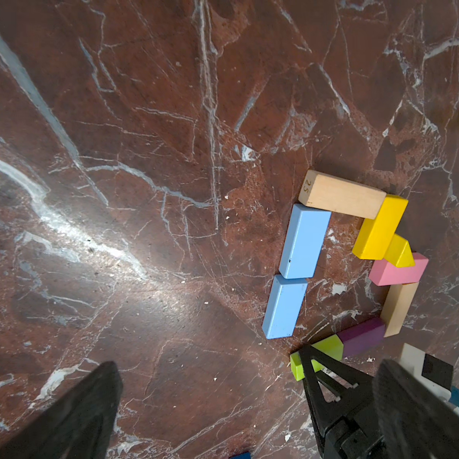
the light blue block at <309, 220> horizontal side vs hand	right
the pink block at <385, 274> separation from fingertips	22.3 centimetres
tool tip to the purple block at <362, 337> along axis	15.4 centimetres
sideways alignment to the purple block at <362, 337>	13.5 centimetres right
the yellow block at <378, 230> side relative to gripper (left/right)	right
forward fingertip travel left to the light blue block at <309, 220>	12.6 centimetres
